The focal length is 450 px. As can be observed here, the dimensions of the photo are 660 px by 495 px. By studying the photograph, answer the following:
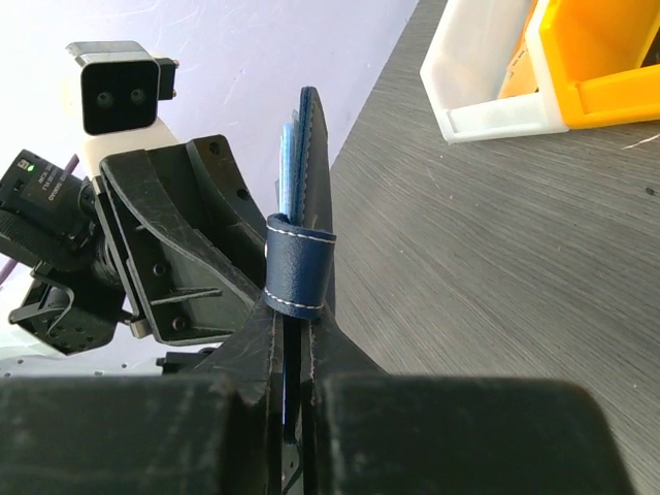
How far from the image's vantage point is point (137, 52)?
232mm

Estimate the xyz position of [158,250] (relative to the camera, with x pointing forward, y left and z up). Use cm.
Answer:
(22.8, 9.0, -0.1)

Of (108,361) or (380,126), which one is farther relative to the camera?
(108,361)

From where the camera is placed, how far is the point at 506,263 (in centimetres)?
33.5

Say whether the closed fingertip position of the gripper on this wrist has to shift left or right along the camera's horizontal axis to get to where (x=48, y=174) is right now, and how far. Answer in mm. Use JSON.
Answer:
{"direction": "left", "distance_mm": 162}

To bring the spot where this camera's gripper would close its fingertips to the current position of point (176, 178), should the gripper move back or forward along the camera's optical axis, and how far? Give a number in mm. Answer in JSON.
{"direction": "forward", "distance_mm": 86}

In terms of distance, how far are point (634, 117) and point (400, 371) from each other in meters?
0.251

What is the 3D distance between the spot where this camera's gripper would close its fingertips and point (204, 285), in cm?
8.2

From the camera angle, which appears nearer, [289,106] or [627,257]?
[627,257]

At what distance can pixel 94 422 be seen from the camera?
31 mm

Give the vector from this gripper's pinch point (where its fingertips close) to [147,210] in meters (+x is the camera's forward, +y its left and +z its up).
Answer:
(0.062, 0.077, 0.035)

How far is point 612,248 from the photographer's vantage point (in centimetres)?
27.3

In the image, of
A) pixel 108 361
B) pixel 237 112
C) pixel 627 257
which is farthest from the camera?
pixel 108 361

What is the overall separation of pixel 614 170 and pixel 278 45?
0.502 m

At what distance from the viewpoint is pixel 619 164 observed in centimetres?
28.8

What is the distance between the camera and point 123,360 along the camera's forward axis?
0.740 meters

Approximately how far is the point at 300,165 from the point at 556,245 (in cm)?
24.1

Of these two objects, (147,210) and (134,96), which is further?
(134,96)

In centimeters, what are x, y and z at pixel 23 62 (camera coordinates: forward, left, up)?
(55.6, 40.2, 24.2)

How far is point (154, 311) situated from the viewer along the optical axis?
22.2 centimetres

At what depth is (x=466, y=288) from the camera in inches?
14.21

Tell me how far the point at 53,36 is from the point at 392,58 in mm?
453

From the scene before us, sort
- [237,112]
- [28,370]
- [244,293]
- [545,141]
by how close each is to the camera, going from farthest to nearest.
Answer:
[237,112] > [28,370] > [545,141] > [244,293]

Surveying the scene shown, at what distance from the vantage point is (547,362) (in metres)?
0.282

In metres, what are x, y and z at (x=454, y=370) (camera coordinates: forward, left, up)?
(0.342, -0.093, -0.093)

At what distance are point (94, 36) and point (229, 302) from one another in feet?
1.789

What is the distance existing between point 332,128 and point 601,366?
0.551 meters
